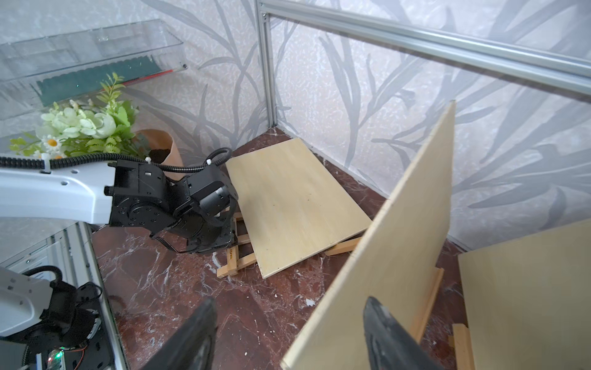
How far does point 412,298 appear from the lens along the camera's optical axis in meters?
0.343

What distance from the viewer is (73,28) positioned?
0.433 meters

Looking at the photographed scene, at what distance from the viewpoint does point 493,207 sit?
467mm

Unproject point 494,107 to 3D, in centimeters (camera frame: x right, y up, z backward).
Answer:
(38.3, 13.8, -38.5)

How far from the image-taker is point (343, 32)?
52.1 centimetres

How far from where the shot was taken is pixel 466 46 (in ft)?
1.159

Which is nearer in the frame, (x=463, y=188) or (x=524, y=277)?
(x=524, y=277)

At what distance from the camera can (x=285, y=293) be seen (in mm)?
480

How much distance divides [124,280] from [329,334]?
55.7 centimetres

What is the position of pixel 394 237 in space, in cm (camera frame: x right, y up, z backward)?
(12.8, -5.8, -25.1)

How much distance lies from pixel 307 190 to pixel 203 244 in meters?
0.321

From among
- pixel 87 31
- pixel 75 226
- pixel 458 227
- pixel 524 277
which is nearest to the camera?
pixel 524 277

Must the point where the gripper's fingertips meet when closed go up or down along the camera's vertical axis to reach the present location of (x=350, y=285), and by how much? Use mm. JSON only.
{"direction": "down", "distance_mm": 35}

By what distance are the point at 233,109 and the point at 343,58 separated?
0.426 meters

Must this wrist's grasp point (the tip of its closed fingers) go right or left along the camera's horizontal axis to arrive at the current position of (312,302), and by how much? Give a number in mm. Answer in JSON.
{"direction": "right", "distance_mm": 53}

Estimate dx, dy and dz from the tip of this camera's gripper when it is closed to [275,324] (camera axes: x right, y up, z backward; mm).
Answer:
(-28, -223, -347)

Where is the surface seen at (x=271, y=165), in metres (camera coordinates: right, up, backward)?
(-0.059, 0.067, -0.696)

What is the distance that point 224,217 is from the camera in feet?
1.406

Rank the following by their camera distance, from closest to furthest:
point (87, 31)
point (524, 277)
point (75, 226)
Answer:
point (524, 277)
point (87, 31)
point (75, 226)

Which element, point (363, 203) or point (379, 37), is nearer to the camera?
point (379, 37)

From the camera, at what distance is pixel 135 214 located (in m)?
0.267

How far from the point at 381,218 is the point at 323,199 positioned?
1.200ft

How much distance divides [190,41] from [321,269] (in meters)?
0.678

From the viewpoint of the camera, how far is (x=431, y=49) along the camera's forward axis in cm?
38.7

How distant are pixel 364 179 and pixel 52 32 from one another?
823mm

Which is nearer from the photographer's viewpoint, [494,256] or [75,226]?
[494,256]

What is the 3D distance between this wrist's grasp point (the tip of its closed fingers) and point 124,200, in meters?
0.257
